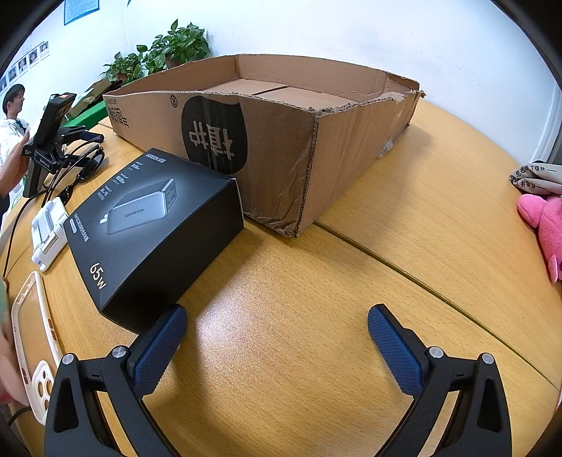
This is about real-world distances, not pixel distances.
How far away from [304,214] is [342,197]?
6.7 cm

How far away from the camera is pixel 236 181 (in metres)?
0.13

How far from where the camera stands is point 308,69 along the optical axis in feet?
1.10

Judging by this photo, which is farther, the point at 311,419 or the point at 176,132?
the point at 176,132

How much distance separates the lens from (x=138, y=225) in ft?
0.34

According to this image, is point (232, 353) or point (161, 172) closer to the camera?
point (232, 353)

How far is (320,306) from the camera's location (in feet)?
0.41

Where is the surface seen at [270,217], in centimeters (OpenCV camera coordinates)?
(-0.5, -1.7, 14.7)

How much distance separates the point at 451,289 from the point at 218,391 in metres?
0.18

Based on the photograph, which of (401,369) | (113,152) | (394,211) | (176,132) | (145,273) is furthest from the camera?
(113,152)

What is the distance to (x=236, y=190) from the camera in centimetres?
13.0

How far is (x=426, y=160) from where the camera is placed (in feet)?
0.77

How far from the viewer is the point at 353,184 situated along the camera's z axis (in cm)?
19.3

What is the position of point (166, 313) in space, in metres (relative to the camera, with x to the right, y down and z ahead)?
(-0.057, 0.036, 0.095)

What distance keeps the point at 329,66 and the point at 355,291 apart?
0.42m

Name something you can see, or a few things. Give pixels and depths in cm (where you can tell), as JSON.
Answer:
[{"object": "black charger box", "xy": [155, 232], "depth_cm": 10.0}, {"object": "pink plush toy", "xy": [548, 225]}]

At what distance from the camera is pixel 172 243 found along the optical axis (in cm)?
10.2

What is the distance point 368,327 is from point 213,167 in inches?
5.83
